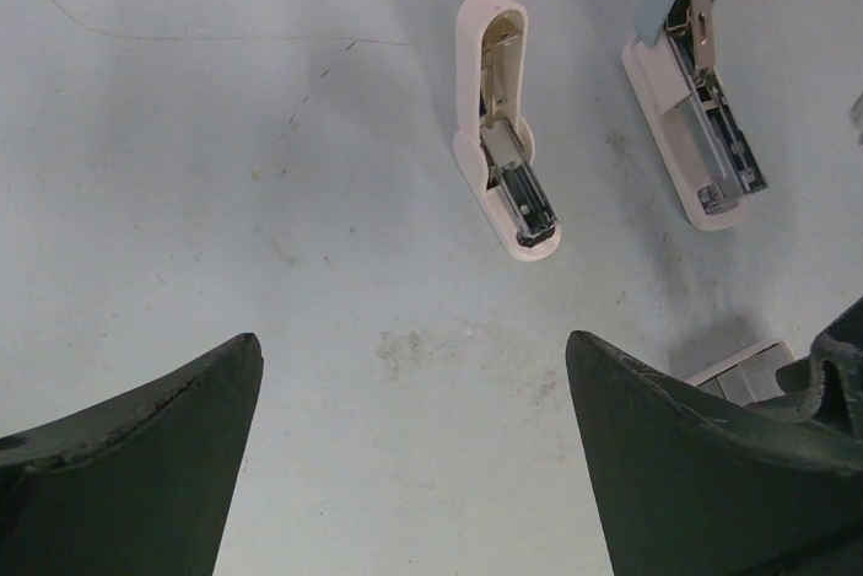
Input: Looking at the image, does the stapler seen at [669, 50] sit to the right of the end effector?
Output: Yes.
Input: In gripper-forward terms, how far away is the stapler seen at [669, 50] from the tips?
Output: The approach-axis offset between the TCP and the stapler seen at [669, 50] is 15.4 cm.
